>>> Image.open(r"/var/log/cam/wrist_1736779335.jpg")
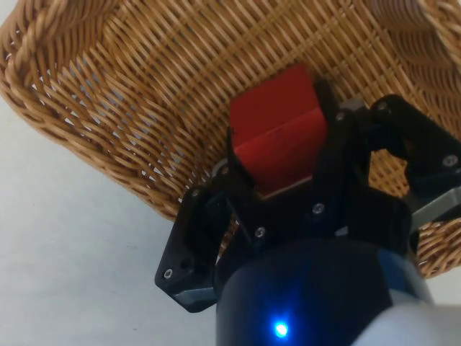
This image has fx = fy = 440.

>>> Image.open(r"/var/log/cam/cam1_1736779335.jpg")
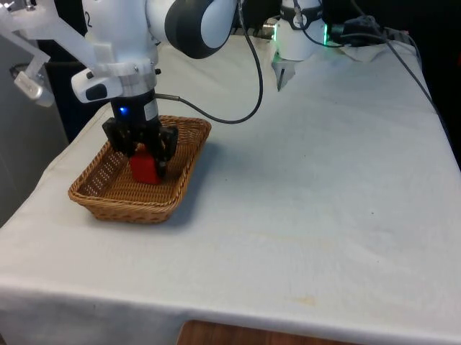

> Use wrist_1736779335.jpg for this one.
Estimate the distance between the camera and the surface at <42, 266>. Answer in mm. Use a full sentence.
From where the picture was taken, the surface at <42, 266> is about 394 millimeters away.
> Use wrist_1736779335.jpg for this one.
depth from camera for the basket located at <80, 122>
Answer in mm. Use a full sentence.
The basket located at <80, 122> has a depth from the camera of 232 millimeters.
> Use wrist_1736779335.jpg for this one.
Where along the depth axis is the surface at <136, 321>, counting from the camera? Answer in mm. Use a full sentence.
The z-distance from the camera to the surface at <136, 321> is 463 millimeters.
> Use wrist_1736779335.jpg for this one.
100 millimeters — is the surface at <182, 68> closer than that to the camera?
No.
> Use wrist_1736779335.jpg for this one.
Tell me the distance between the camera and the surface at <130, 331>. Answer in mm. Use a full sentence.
The surface at <130, 331> appears at a camera distance of 476 millimeters.
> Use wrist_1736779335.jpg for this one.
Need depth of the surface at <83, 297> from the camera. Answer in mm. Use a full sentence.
Along the camera's viewing axis, the surface at <83, 297> is 430 millimeters out.
